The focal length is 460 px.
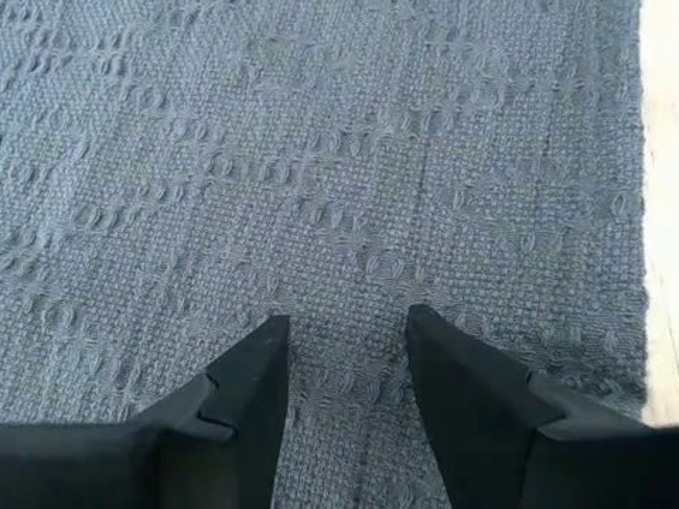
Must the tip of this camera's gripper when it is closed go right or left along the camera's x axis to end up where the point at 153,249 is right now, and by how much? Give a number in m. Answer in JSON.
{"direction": "left", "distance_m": 0.056}

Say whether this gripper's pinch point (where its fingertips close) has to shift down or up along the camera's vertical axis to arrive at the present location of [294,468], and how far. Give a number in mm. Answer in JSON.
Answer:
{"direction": "down", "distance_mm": 29}

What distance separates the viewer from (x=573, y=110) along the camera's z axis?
130mm

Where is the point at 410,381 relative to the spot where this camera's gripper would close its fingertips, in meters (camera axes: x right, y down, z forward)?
(0.013, 0.010, -0.001)

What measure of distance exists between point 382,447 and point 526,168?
8.1 cm

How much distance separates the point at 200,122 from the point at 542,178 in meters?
0.099

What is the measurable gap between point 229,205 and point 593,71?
10.9 cm

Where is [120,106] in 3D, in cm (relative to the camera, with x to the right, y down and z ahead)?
(-6.9, -4.7, 14.0)

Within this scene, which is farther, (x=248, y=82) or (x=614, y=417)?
(x=248, y=82)

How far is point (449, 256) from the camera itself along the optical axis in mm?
118

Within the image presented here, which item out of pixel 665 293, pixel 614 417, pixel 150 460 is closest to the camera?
pixel 150 460

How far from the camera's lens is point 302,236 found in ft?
0.403

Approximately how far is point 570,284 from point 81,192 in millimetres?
136

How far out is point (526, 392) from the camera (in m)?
0.069

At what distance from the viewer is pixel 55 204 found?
0.131m

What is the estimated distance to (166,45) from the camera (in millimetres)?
146

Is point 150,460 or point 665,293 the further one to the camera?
point 665,293

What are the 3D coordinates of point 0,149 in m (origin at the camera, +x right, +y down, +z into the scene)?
(-0.108, -0.034, 0.139)

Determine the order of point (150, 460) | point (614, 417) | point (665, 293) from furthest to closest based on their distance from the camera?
point (665, 293) > point (614, 417) > point (150, 460)

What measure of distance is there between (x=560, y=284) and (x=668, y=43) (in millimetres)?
76

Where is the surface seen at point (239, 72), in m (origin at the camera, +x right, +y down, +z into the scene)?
(-0.031, -0.056, 0.140)

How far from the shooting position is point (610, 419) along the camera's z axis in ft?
0.204

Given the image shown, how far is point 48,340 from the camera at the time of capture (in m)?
0.117

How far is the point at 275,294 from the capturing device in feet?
0.389

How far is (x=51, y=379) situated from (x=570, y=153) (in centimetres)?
15.0

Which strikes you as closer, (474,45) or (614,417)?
(614,417)

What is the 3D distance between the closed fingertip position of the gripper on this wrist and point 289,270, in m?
0.025
